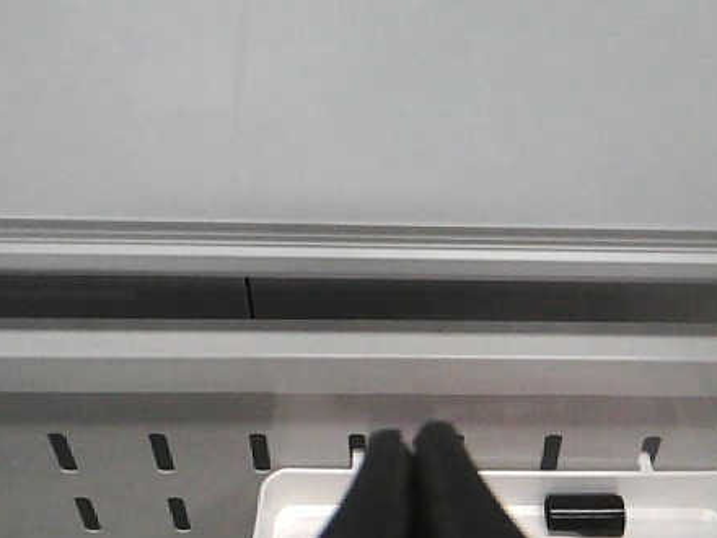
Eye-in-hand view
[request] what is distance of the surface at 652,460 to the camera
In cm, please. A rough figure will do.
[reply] 33 cm
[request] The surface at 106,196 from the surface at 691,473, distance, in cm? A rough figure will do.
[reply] 25 cm
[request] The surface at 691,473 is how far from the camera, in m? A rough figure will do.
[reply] 0.33 m
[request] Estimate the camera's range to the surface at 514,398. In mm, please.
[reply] 306 mm
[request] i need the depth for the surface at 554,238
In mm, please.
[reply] 250 mm
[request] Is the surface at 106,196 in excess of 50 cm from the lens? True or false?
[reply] false
